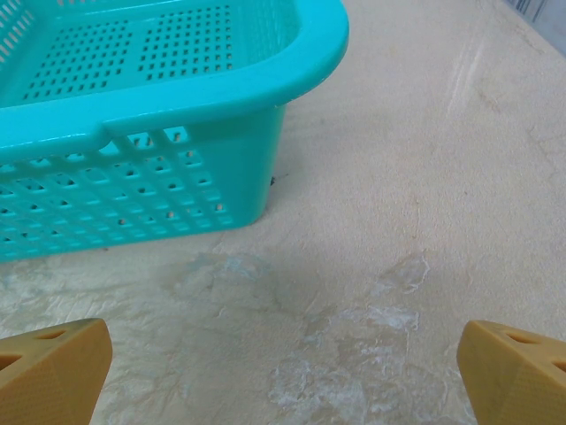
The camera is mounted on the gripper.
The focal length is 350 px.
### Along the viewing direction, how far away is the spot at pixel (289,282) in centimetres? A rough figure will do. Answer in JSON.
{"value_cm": 16}

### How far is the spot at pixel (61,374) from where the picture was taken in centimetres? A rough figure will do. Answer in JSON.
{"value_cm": 8}

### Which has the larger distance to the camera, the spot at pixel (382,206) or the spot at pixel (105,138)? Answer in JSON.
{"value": "spot at pixel (382,206)"}

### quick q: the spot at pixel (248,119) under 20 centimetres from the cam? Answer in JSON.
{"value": true}

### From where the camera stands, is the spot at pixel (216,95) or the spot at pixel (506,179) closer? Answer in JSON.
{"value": "spot at pixel (216,95)"}

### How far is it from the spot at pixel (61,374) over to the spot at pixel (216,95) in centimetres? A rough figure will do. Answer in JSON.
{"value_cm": 7}

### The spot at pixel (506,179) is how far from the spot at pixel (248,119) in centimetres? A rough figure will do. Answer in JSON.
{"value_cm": 16}

